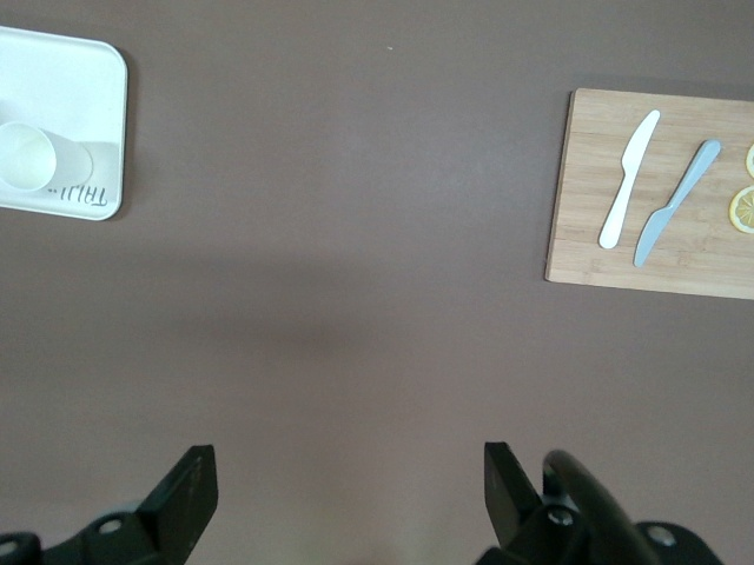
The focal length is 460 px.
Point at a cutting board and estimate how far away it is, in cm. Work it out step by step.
Position in the image: (700, 256)
Edges: (649, 289), (665, 96)
Size in pixels = sqrt((665 - 649)**2 + (289 - 96)**2) = 194 px
Actual size ~ 23.9 cm
Distance from the camera = focal length * actual size / size in pixels = 460 * 23.9 / 194 = 56.7 cm
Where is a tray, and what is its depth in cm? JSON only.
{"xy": [64, 82], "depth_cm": 57.2}
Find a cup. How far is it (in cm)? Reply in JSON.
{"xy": [40, 159], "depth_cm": 56.4}
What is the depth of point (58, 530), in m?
0.680
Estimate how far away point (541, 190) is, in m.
0.581
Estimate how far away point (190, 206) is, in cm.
59.6
